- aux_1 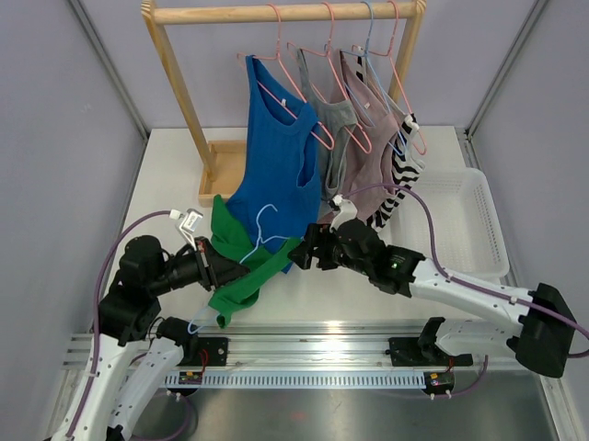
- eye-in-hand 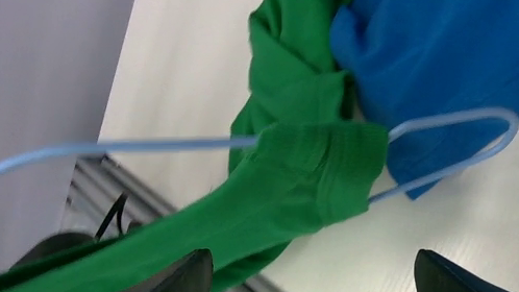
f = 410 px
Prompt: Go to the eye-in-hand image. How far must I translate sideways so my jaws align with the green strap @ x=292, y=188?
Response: My estimate is 9 mm left.

